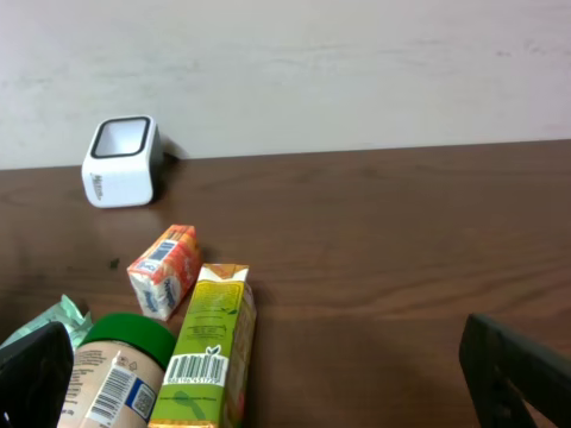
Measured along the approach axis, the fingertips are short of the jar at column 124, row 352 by 9.8 centimetres.
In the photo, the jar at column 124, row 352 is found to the left of the gripper.
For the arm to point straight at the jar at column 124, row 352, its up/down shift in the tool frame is 9.6 centimetres down.
